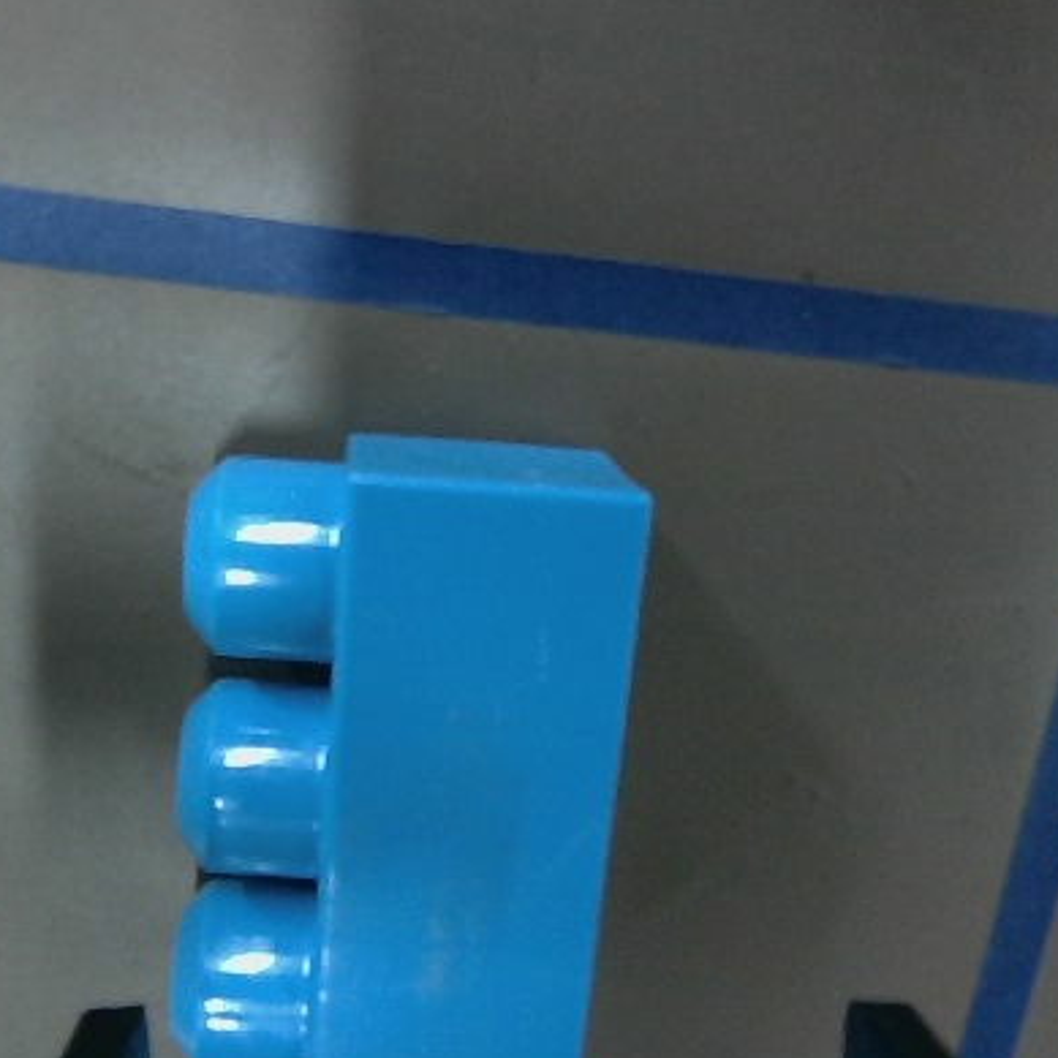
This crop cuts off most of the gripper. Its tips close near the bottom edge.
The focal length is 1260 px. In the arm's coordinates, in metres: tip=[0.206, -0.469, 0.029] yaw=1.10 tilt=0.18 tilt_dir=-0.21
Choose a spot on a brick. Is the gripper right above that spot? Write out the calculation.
Brick: pixel (439, 833)
Where the gripper would land: (501, 1015)
Offset right in the image ≈ -0.008 m
Offset up in the image ≈ 0.026 m
Image right, in the arm's axes = (cos(yaw), sin(yaw)) = (cos(1.10), sin(1.10)) = (0.454, 0.891)
Image up, in the arm's axes = (-sin(yaw), cos(yaw)) = (-0.891, 0.454)
Move = offset right * image right + offset up * image up = -0.008 * (0.454, 0.891) + 0.026 * (-0.891, 0.454) = (-0.027, 0.005) m
Goal = tip + move = (0.206, -0.469) + (-0.027, 0.005) = (0.179, -0.464) m
Length of the move = sqrt((-0.027)^2 + 0.005^2) = 0.027 m
Lined up (within 0.02 m)? 0.027 >= 0.02, so no
